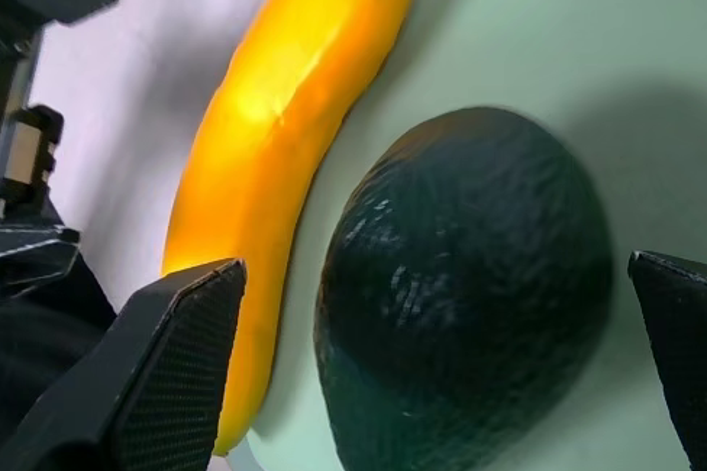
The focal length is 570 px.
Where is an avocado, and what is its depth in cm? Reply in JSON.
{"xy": [468, 299], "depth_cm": 9.3}
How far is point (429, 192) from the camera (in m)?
0.09
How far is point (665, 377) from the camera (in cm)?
8.9
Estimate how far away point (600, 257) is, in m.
0.10
